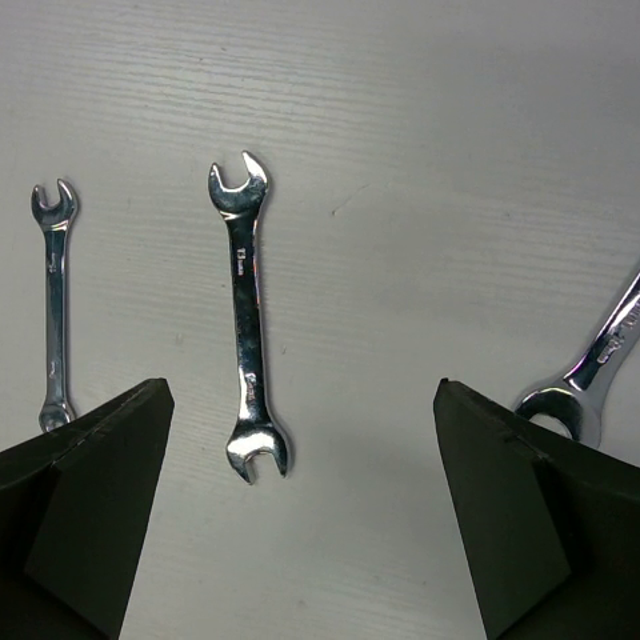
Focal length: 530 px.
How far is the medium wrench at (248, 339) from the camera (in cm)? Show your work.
Actual size ~ 12.7 cm
Opposite edges: (238, 189), (256, 455)
Size in pixels = sqrt((256 - 238)**2 + (455 - 189)**2) = 267 px
Depth = focal length * actual size / size in pixels = 530 * 12.7 / 267 = 25.2 cm
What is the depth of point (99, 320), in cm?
26.8
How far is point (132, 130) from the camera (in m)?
0.252
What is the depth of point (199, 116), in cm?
24.4
